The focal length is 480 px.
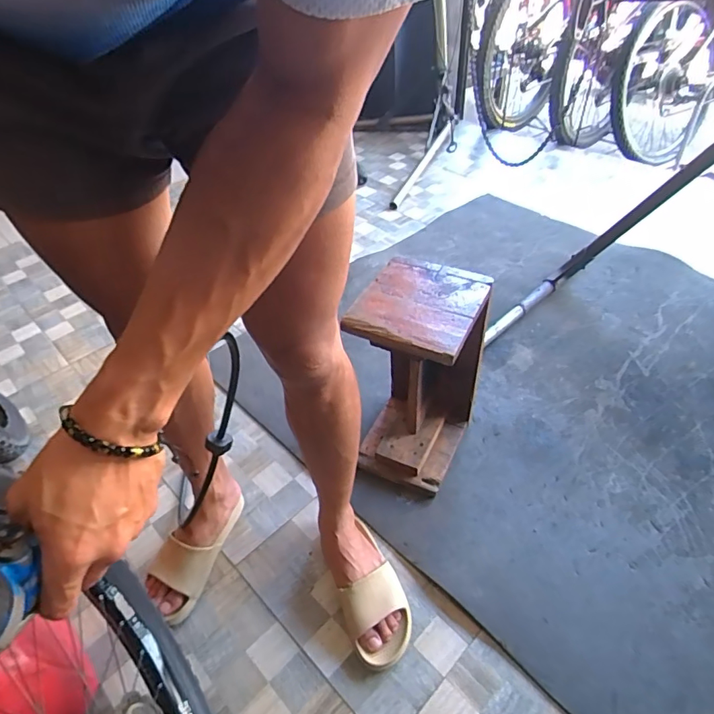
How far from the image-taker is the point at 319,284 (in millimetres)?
536

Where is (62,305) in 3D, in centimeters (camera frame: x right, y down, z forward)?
(-93.8, -16.3, 158.3)

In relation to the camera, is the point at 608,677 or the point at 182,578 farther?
the point at 182,578

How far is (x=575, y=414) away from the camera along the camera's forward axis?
113.5cm

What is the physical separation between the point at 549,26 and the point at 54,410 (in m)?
2.556

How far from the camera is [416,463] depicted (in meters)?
1.012

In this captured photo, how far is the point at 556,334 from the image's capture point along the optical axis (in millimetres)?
1356

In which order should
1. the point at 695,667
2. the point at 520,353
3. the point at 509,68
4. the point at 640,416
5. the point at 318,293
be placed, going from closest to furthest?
the point at 318,293 → the point at 695,667 → the point at 640,416 → the point at 520,353 → the point at 509,68

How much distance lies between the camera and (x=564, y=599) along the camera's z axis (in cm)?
83.7

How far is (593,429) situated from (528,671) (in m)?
0.554

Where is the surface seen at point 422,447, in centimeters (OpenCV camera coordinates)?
(14.4, 19.8, 103.6)

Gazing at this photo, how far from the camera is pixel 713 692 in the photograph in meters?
0.722

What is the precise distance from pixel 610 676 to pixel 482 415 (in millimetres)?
565

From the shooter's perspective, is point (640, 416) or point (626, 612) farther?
point (640, 416)

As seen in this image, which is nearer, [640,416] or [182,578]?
[182,578]

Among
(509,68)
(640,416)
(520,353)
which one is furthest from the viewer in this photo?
(509,68)

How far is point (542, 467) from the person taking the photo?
3.422 feet

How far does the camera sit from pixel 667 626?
800 millimetres

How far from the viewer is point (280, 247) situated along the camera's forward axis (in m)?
0.334

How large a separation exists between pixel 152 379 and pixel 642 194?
220.5cm

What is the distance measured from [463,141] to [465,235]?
94.5cm

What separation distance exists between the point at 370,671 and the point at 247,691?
203mm

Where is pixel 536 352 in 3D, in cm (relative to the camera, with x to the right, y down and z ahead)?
(49.4, -1.1, 130.9)
